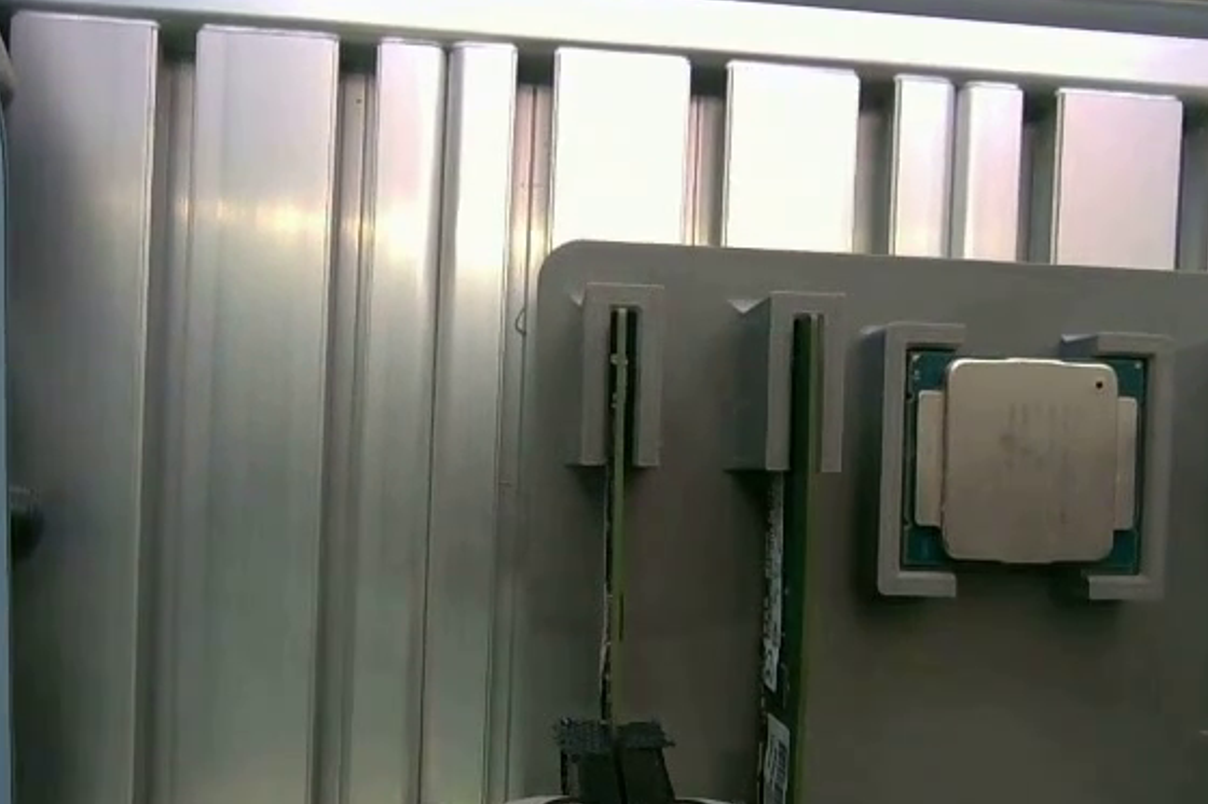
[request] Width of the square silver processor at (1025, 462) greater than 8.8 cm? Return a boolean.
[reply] false
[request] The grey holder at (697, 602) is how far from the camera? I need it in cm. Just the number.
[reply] 19
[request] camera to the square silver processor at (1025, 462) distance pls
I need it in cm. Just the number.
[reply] 18
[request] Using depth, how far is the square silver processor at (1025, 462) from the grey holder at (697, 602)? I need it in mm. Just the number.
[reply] 76
